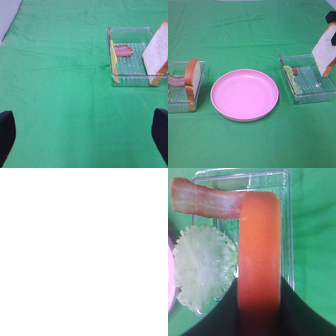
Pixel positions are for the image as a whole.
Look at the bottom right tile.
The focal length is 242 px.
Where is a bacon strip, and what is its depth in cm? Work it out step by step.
Position in the image: (203, 202)
Opposite edges: (200, 215), (207, 187)
Size in the image = √((207 - 200)² + (215 - 187)²) = 29 px
True size ≈ 3.5 cm
Depth = focal length × true size / size in the image = 242 × 3.5 / 29 = 29.2 cm
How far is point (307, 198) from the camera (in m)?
0.304
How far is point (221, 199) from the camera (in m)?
0.304
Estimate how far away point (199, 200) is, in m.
0.282
